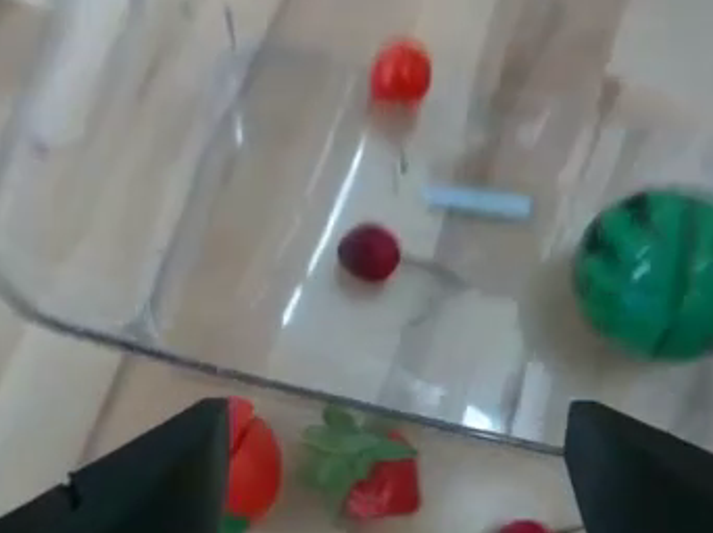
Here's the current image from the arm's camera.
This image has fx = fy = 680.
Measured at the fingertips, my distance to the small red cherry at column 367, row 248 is 144mm.
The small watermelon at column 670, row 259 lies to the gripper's right.
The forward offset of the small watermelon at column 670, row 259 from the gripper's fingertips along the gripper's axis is 114mm.
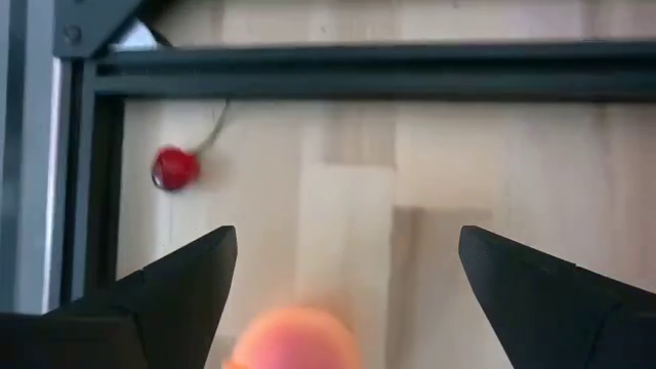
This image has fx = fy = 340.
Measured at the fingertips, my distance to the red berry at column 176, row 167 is 93mm.
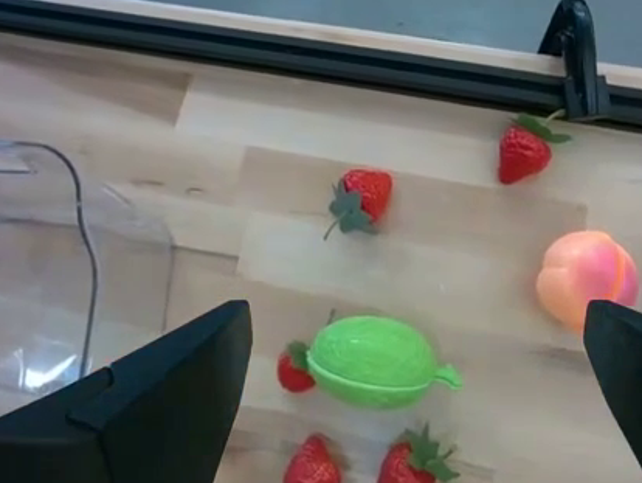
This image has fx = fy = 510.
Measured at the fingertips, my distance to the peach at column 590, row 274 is 180mm.
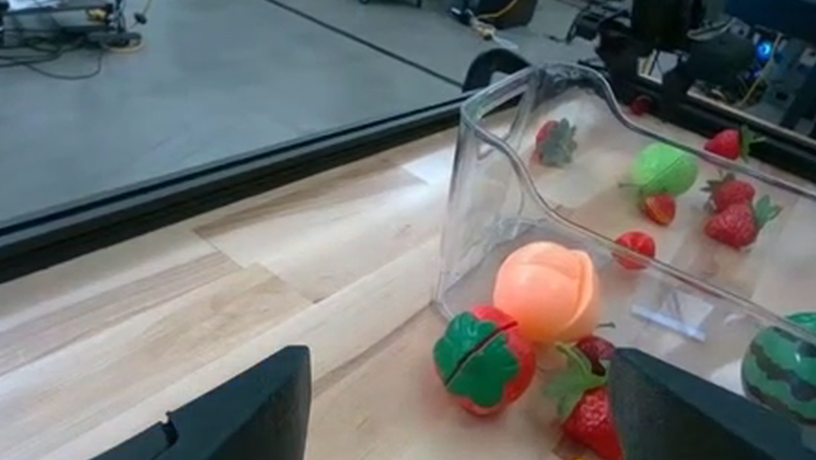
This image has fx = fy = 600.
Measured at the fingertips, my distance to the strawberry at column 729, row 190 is 401mm.
